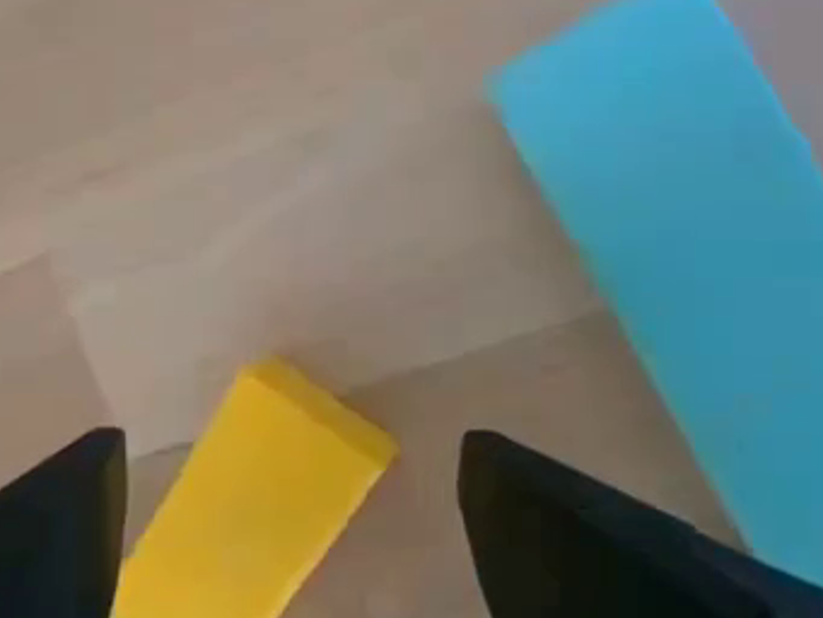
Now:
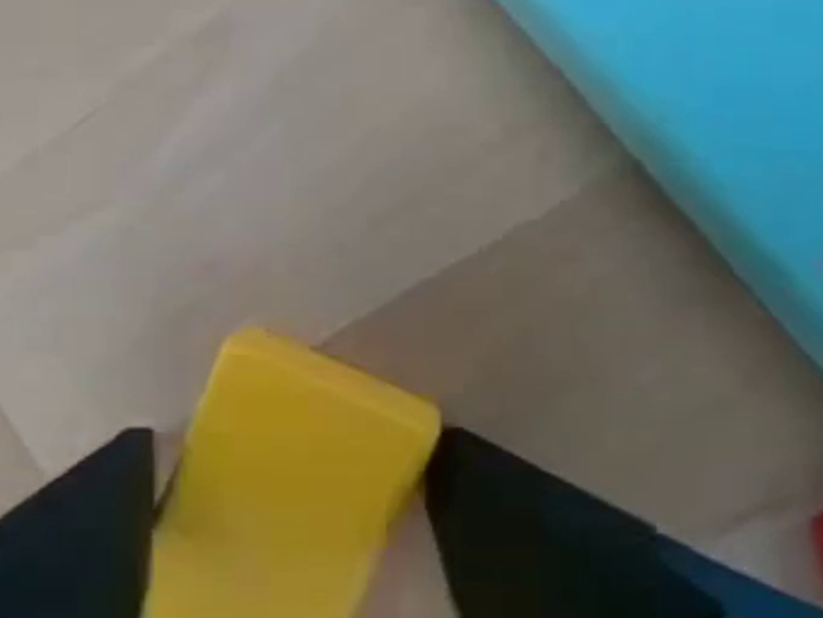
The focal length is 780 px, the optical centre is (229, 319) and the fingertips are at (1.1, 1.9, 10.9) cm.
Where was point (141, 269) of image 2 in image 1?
[219, 304]
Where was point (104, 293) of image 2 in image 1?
[189, 315]
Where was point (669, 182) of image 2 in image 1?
[627, 329]
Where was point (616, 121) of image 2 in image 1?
[594, 276]
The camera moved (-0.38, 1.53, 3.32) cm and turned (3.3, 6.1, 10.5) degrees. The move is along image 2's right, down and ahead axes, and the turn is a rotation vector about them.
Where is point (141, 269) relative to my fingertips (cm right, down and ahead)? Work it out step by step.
Match in image 1: (219, 304)
Lens distortion: small
Without the rotation = (219, 304) rotated by (-3.3, -6.1, -10.5) degrees = (137, 359)
Parallax in y = 359 - 269 = 90 px
Pixels from centre = 359 - 319 = 40 px
Depth = (focal length * move down - pixels from centre * move ahead) / parallax = (780 * 1.53 - 40 * 3.32) / 90 = (1193.4 - 132.8) / 90 = 1060.6 / 90 = 11.8 cm
Right of the camera = (x - centre x) * depth / focal length = (141 - 229) * 11.8 / 780 = -1.3 cm
Down from the camera = (y - centre y) * depth / focal length = (269 - 319) * 11.8 / 780 = -0.8 cm
From the fingertips = (right, down, depth) - fingertips = (-1.3, -0.8, 11.8) - (1.1, 1.9, 10.9) = (-2.4, -2.7, 0.9) cm
Between the fingers? no
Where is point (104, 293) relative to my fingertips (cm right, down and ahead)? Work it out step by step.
Match in image 1: (189, 315)
Lens distortion: small
Without the rotation = (189, 315) rotated by (-3.3, -6.1, -10.5) degrees = (109, 375)
Parallax in y = 375 - 293 = 82 px
Pixels from centre = 375 - 319 = 56 px
Depth = (focal length * move down - pixels from centre * move ahead) / parallax = (780 * 1.53 - 56 * 3.32) / 82 = (1193.4 - 185.92) / 82 = 1007.48 / 82 = 12.3 cm
Right of the camera = (x - centre x) * depth / focal length = (104 - 229) * 12.3 / 780 = -2.0 cm
Down from the camera = (y - centre y) * depth / focal length = (293 - 319) * 12.3 / 780 = -0.4 cm
From the fingertips = (right, down, depth) - fingertips = (-2.0, -0.4, 12.3) - (1.1, 1.9, 10.9) = (-3.1, -2.3, 1.4) cm
Between the fingers? no
